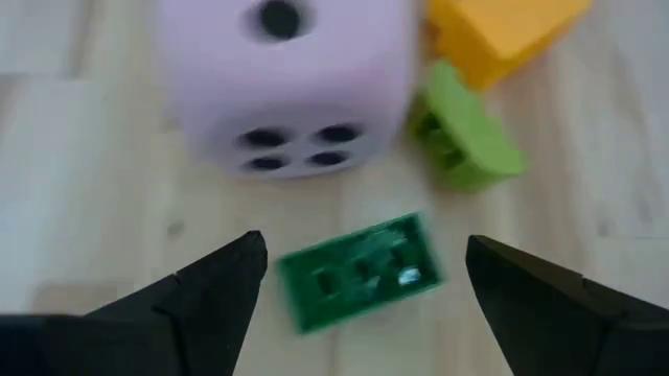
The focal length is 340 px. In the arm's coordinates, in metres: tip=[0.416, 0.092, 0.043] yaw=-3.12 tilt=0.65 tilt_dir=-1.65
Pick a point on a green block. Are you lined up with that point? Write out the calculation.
Green block: pixel (361, 271)
Going straight down, the gripper lands at: (354, 257)
Error right in the picture ≈ 0.003 m
Error up in the picture ≈ -0.005 m
Picture right, in the arm's axes = (cos(yaw), sin(yaw)) = (cos(-3.12), sin(-3.12)) = (-1.000, -0.022)
Picture up, in the arm's axes = (-sin(yaw), cos(yaw)) = (0.022, -1.000)
Move = error right * picture right + error up * picture up = 0.003 * (-1.000, -0.022) + (-0.005) * (0.022, -1.000) = (-0.003, 0.005) m
Target = tip + move = (0.416, 0.092) + (-0.003, 0.005) = (0.413, 0.097) m
Length of the move = sqrt((-0.003)^2 + 0.005^2) = 0.006 m
Lined up (within 0.02 m)? 0.006 < 0.02, so yes
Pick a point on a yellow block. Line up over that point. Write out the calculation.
Yellow block: pixel (493, 32)
Going straight down, the gripper lands at: (354, 257)
Error right in the picture ≈ 0.068 m
Error up in the picture ≈ 0.107 m
Picture right, in the arm's axes = (cos(yaw), sin(yaw)) = (cos(-3.12), sin(-3.12)) = (-1.000, -0.022)
Picture up, in the arm's axes = (-sin(yaw), cos(yaw)) = (0.022, -1.000)
Move = error right * picture right + error up * picture up = 0.068 * (-1.000, -0.022) + 0.107 * (0.022, -1.000) = (-0.066, -0.108) m
Target = tip + move = (0.416, 0.092) + (-0.066, -0.108) = (0.350, -0.016) m
Length of the move = sqrt((-0.066)^2 + (-0.108)^2) = 0.127 m
Lined up before moving (within 0.02 m)? 0.127 >= 0.02, so no
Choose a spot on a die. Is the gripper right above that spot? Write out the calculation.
Die: pixel (289, 71)
Going straight down, the gripper lands at: (354, 257)
Error right in the picture ≈ -0.025 m
Error up in the picture ≈ 0.046 m
Picture right, in the arm's axes = (cos(yaw), sin(yaw)) = (cos(-3.12), sin(-3.12)) = (-1.000, -0.022)
Picture up, in the arm's axes = (-sin(yaw), cos(yaw)) = (0.022, -1.000)
Move = error right * picture right + error up * picture up = -0.025 * (-1.000, -0.022) + 0.046 * (0.022, -1.000) = (0.026, -0.045) m
Target = tip + move = (0.416, 0.092) + (0.026, -0.045) = (0.442, 0.047) m
Length of the move = sqrt(0.026^2 + (-0.045)^2) = 0.052 m
Lined up (within 0.02 m)? 0.052 >= 0.02, so no
